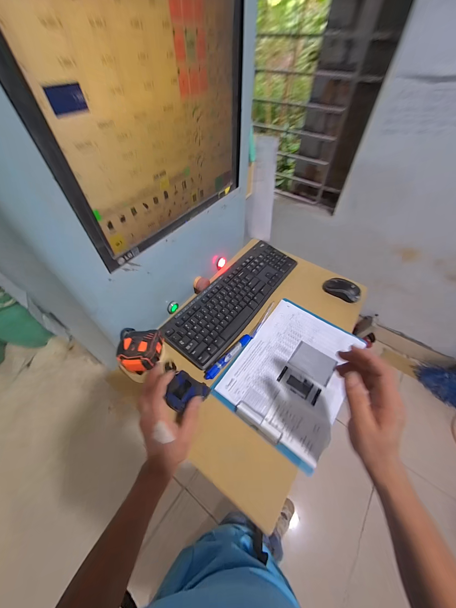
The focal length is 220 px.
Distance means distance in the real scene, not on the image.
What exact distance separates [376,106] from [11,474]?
259.8cm

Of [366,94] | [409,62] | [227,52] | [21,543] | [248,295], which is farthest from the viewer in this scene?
[21,543]

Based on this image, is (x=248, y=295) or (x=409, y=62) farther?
(x=409, y=62)

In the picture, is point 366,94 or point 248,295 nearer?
point 248,295

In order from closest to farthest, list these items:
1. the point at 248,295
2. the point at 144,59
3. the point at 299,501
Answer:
1. the point at 144,59
2. the point at 248,295
3. the point at 299,501

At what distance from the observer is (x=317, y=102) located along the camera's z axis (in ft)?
3.869

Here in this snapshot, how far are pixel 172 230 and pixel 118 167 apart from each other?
0.144 metres

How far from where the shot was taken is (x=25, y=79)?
19.9 cm

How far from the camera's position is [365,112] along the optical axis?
0.986 meters

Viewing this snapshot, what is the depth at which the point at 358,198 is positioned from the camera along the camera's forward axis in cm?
134.2

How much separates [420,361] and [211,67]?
2107mm

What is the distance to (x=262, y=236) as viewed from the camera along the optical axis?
2.480ft

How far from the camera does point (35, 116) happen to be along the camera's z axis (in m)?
0.214

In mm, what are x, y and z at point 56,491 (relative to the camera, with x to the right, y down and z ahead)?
(-1024, 1123, 1317)

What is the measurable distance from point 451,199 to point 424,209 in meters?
0.118

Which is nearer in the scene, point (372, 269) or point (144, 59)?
point (144, 59)

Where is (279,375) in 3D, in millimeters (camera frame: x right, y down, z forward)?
(110, 152, 472)

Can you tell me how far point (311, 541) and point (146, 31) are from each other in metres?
2.348

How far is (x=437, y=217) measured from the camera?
1141mm

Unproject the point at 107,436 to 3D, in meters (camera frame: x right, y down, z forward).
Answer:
(-0.836, 0.923, 1.533)

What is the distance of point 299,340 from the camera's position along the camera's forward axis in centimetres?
52.8

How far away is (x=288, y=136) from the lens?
227.0cm

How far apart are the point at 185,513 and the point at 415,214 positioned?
203.3 cm
